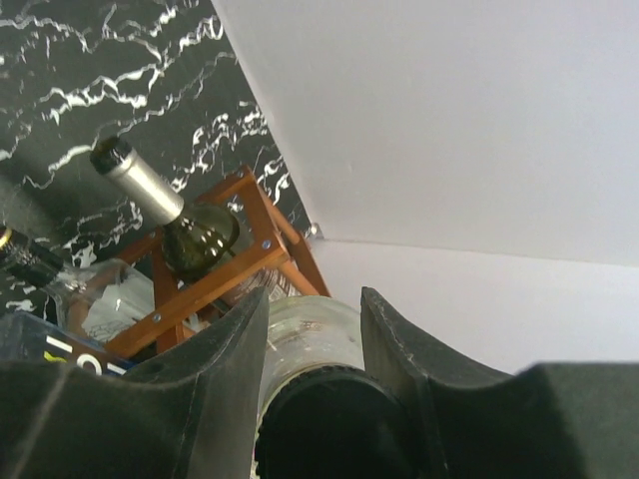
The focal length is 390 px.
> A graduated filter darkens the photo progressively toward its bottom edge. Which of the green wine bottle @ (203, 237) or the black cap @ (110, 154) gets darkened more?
the green wine bottle
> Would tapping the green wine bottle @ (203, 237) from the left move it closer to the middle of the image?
yes
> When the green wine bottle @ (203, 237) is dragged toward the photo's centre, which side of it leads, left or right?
right
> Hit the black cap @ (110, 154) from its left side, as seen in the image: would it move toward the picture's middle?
yes
